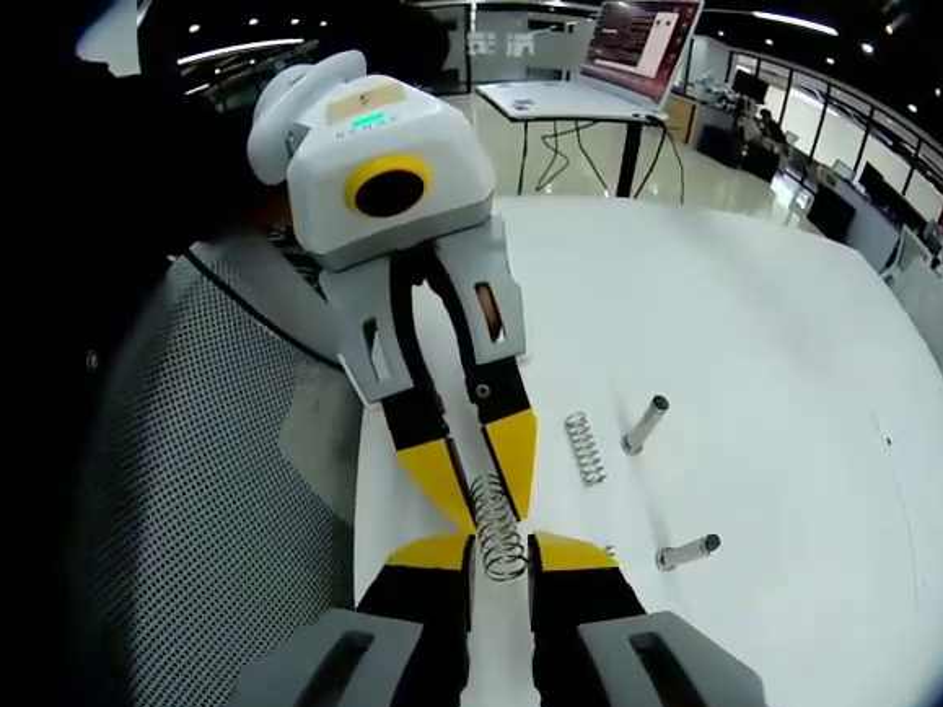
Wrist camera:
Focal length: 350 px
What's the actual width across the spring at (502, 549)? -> around 16 millimeters
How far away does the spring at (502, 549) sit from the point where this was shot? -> around 118 millimeters
